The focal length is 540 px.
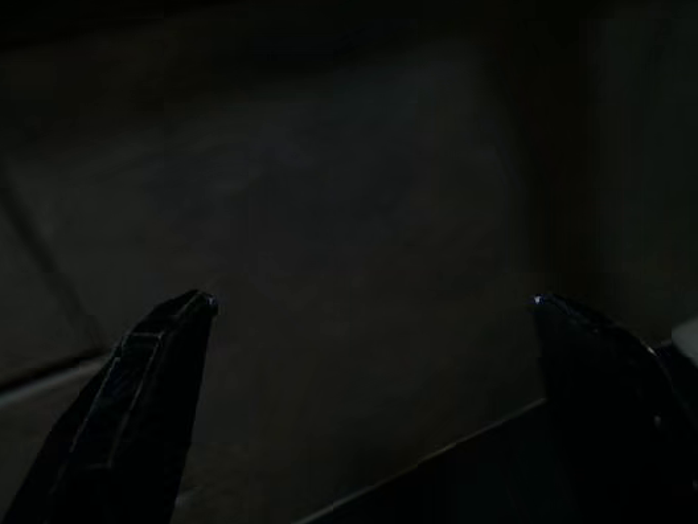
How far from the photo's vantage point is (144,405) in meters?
0.076

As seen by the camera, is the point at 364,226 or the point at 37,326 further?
the point at 364,226

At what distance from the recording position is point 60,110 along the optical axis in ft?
0.708

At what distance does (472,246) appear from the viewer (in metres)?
0.415

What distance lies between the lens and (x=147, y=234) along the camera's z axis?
10.85 inches

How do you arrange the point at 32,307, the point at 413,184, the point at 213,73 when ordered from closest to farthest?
the point at 213,73 → the point at 32,307 → the point at 413,184

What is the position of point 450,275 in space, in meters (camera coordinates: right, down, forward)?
(0.080, 0.011, 0.429)

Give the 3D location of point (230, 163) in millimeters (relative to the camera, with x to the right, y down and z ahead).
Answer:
(-59, -50, 268)

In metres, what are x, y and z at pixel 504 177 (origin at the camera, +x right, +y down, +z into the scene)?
(0.108, -0.059, 0.375)

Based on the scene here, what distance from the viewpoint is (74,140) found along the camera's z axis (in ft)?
0.744

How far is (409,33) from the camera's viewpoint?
0.865ft

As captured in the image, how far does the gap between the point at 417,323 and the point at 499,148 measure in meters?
0.168

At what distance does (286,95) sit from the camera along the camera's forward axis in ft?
0.837

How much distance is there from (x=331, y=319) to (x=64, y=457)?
1.082 ft

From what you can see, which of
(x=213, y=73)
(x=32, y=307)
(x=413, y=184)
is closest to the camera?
(x=213, y=73)

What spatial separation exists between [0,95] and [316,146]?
5.63 inches

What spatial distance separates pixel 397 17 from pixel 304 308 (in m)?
0.199

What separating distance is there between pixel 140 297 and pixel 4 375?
8.8cm

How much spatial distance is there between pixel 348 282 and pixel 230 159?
0.462 ft

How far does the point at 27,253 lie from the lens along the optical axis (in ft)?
0.828

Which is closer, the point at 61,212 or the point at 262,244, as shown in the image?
the point at 61,212

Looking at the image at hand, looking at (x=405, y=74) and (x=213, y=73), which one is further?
(x=405, y=74)

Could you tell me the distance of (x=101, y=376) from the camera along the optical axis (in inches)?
3.14
